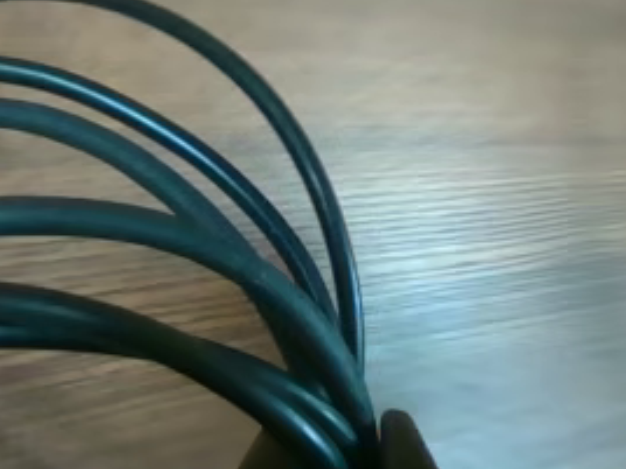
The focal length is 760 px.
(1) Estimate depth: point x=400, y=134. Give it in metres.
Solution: 0.276 metres
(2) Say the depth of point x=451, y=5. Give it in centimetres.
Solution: 29.3 centimetres
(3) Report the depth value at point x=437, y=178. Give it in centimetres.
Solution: 28.5 centimetres
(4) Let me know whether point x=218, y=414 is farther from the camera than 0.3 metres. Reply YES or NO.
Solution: NO
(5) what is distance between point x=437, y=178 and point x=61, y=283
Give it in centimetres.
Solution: 14.2 centimetres
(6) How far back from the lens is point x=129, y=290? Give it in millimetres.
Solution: 220 millimetres
